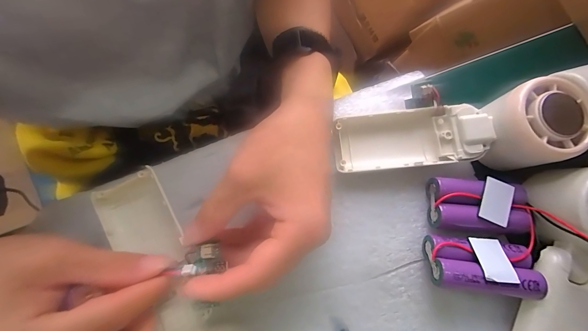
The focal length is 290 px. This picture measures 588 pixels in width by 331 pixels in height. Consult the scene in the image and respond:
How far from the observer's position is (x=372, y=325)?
0.203 meters

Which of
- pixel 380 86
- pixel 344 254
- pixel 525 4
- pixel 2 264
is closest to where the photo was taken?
pixel 2 264

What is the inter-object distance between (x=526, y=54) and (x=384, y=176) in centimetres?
23.4

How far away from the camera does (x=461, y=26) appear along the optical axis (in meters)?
0.499

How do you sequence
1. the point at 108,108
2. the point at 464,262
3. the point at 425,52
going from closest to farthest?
1. the point at 464,262
2. the point at 108,108
3. the point at 425,52

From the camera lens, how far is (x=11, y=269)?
0.140 meters

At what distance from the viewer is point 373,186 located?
0.223m

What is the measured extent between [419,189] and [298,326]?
5.23 inches

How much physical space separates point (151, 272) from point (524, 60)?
1.320 ft

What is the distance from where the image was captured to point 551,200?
0.633 feet

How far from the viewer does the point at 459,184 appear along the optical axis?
0.677 feet

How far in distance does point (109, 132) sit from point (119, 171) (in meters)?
0.044

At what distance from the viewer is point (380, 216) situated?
216 mm

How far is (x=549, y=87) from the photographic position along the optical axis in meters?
0.196

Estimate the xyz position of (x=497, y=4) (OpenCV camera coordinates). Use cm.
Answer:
(30.0, -23.7, 43.1)

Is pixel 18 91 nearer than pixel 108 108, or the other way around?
pixel 18 91

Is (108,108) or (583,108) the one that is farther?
(108,108)

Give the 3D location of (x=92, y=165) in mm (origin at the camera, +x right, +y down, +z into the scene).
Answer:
(-214, 0, 310)

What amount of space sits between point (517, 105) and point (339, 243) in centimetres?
15.0

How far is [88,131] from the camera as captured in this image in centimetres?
31.6

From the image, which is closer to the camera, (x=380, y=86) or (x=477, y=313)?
(x=477, y=313)

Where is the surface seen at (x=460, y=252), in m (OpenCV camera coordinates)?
(0.110, 0.057, 0.193)

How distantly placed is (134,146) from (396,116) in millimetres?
274
